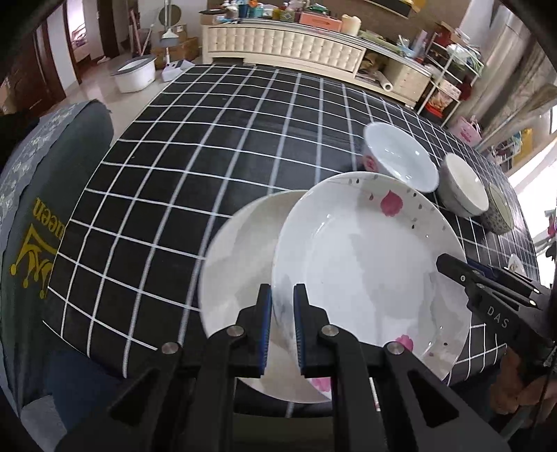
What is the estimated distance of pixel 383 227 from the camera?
0.181 m

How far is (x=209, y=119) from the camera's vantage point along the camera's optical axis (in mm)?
269

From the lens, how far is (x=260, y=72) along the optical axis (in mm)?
363

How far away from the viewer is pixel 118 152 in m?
0.223

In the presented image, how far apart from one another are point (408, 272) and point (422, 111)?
1.860 meters

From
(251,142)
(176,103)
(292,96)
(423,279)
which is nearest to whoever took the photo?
(423,279)

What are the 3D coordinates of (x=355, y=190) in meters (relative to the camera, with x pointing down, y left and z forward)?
(-0.036, -0.062, 0.169)

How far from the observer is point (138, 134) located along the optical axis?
0.242 meters

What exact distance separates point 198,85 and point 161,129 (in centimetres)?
14.7

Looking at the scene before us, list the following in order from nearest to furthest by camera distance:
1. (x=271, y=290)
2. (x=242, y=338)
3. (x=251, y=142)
(x=242, y=338) < (x=271, y=290) < (x=251, y=142)

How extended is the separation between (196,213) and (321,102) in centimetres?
29.8

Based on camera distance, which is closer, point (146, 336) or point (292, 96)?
point (146, 336)

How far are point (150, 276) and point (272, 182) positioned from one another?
0.161m

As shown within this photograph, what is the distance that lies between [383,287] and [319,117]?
0.274 meters

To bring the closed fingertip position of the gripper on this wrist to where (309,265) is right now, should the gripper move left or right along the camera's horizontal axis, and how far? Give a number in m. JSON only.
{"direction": "right", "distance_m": 0.020}

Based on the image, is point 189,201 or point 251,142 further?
point 251,142

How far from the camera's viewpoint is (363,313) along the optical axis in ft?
0.488

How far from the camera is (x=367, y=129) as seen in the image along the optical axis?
22.3cm

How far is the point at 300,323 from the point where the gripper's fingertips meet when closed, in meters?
0.048

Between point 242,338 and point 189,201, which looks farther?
point 189,201

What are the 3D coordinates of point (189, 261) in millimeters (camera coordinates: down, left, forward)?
(26, 84, 182)

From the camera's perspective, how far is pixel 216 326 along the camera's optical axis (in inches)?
4.63

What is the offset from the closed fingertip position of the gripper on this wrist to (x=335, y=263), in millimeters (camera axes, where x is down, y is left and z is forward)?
(-12, -42, 28)

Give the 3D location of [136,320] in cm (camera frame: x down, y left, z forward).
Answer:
(7.9, 13.1, 14.9)

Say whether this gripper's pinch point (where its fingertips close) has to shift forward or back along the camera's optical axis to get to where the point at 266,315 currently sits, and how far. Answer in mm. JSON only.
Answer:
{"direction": "back", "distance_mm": 43}

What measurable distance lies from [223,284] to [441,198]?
0.329 meters

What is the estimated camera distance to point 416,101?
1.256 metres
